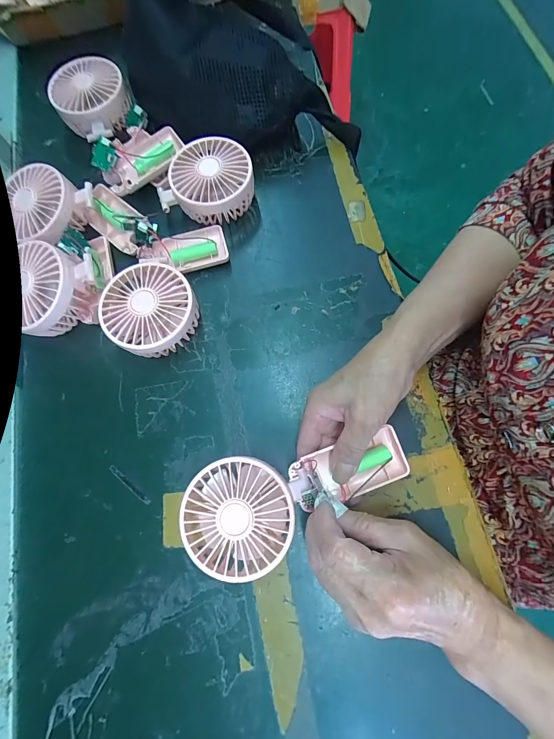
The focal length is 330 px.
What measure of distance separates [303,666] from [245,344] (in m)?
0.272

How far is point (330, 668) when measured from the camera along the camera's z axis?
0.819ft

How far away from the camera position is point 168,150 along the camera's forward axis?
35.9 cm

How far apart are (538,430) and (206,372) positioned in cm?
26.4

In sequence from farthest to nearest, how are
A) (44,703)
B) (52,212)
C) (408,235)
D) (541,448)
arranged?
1. (408,235)
2. (52,212)
3. (44,703)
4. (541,448)

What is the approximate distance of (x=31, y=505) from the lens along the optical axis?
29.4 centimetres

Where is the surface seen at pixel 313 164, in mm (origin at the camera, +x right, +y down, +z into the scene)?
(43, -244, 386)

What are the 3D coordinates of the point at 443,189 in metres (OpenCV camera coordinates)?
(0.719, -0.778, 1.402)

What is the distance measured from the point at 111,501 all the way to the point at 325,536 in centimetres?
20.0

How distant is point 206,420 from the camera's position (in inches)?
12.17

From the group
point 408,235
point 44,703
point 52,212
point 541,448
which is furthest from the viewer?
point 408,235

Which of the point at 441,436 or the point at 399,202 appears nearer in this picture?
the point at 441,436

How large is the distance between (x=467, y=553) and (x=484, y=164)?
1743mm

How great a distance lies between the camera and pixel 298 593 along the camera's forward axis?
0.875 ft

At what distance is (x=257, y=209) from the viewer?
0.373 metres

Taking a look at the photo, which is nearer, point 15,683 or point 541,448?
point 541,448

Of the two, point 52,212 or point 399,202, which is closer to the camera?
point 52,212

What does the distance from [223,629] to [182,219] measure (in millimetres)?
396

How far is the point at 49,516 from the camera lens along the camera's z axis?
0.293 meters

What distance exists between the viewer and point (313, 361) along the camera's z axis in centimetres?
31.9

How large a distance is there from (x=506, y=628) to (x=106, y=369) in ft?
1.223

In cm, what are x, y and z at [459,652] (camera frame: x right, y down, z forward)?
(11.1, 17.2, 19.8)

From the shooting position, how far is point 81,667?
0.853 ft
